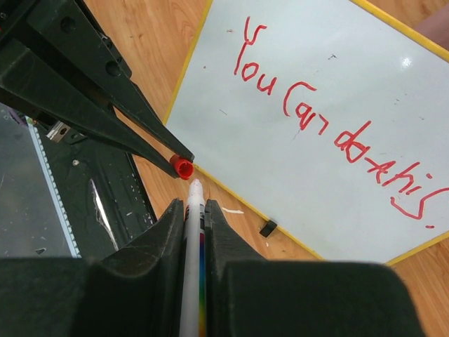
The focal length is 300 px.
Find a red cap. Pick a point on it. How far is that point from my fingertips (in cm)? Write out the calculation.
Where the fingertips would meet: pixel (196, 206), depth: about 14.9 cm
Red cap: pixel (183, 165), depth: about 20.9 cm
Ahead = object depth - fingertip depth = 20.9 - 14.9 = 6.0 cm
Right of the fingertips: about -1.1 cm
Down from the fingertips: about -2.1 cm
Total distance = sqrt(ahead^2 + right^2 + down^2) = sqrt(6.0^2 + (-1.1)^2 + (-2.1)^2) = 6.5 cm
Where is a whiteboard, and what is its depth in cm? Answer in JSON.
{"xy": [379, 88], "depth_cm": 27.5}
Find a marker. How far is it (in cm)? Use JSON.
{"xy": [193, 308], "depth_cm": 9.3}
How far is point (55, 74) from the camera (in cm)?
14.9
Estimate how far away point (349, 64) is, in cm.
27.7
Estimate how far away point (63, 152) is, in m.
0.475
